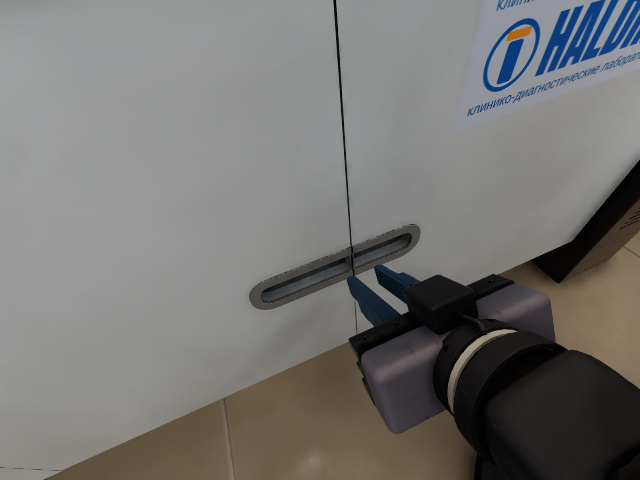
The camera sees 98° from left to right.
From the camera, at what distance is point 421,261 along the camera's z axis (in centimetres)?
47.3

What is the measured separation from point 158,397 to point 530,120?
2.181 ft

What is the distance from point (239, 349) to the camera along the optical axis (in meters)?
0.447

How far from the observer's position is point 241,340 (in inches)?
16.96

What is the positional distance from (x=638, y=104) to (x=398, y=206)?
38.5 cm

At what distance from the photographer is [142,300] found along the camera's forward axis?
11.81 inches

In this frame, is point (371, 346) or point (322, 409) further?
point (322, 409)

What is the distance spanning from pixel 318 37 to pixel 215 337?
0.378 m

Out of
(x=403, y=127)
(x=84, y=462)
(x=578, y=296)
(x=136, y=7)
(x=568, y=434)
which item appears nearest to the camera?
(x=568, y=434)

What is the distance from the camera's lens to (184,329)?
1.182ft

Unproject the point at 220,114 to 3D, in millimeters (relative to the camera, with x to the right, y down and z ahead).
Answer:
(-73, -92, 205)

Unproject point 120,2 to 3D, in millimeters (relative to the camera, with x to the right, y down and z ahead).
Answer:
(-107, -128, 150)

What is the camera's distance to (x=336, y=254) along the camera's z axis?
367mm

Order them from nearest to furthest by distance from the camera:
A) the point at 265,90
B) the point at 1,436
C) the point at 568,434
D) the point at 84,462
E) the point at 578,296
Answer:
the point at 568,434
the point at 265,90
the point at 1,436
the point at 84,462
the point at 578,296

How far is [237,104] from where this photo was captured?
20.4 centimetres

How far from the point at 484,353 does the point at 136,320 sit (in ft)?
1.125

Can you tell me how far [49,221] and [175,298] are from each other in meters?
0.138

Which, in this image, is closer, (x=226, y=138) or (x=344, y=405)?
(x=226, y=138)

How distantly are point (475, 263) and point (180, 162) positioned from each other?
55.7 centimetres

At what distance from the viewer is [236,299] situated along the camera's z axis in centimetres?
35.8

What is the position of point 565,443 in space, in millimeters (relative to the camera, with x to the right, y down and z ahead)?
(93, 77, 106)

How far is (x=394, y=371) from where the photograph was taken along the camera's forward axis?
0.162 metres

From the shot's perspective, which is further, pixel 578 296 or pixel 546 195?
pixel 578 296
